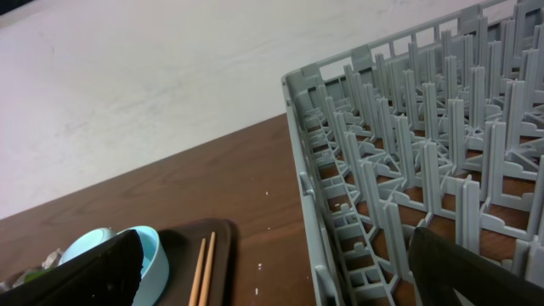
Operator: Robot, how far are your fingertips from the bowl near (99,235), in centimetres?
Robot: around 27.6 centimetres
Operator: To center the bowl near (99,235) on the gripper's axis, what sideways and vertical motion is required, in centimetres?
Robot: 18.4 centimetres to the left, 13.2 centimetres down
